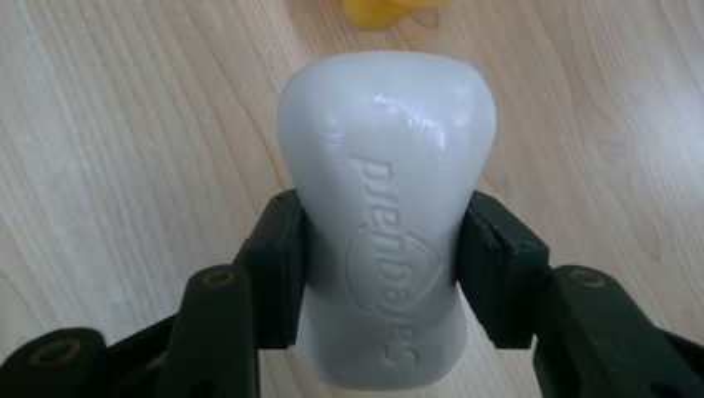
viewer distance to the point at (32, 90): 6 in.
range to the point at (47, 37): 6 in.
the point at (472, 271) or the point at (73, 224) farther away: The point at (73, 224).
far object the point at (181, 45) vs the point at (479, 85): The point at (181, 45).
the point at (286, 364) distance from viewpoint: 6 in.
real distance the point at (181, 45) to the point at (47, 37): 2 in.
